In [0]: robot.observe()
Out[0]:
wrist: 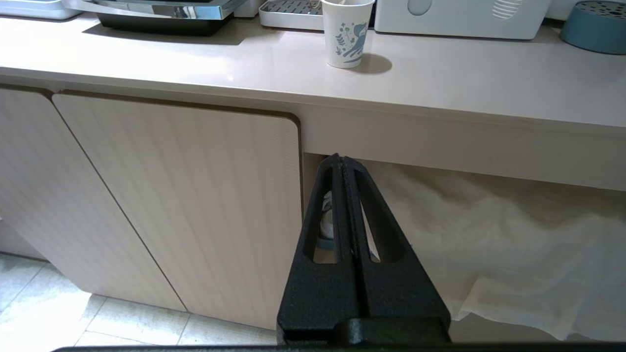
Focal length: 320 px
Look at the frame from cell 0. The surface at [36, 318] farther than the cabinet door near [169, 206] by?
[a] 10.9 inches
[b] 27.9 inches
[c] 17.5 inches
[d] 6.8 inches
c
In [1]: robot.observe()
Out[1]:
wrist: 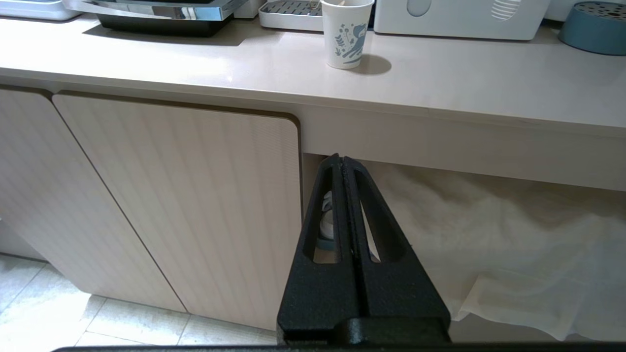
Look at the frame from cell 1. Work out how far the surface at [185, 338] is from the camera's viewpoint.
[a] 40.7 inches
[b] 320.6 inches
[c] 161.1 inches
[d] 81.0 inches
a
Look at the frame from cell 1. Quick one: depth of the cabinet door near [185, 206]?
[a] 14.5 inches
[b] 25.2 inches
b
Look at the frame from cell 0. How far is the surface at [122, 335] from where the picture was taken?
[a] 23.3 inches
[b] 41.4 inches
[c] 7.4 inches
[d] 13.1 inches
b
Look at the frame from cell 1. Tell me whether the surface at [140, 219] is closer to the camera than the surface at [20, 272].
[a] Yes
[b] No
a
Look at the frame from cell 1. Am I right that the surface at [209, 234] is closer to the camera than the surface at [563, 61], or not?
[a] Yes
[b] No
b
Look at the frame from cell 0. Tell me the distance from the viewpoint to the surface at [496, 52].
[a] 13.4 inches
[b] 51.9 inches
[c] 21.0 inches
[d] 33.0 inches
c
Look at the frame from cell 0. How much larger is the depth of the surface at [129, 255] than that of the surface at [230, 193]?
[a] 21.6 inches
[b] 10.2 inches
b
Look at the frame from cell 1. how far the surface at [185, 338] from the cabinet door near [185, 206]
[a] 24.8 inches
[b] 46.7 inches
a
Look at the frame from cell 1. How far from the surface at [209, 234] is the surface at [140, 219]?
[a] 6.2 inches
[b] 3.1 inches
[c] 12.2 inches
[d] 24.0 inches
a
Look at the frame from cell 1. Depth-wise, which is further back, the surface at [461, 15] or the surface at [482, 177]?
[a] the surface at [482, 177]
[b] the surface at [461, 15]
a
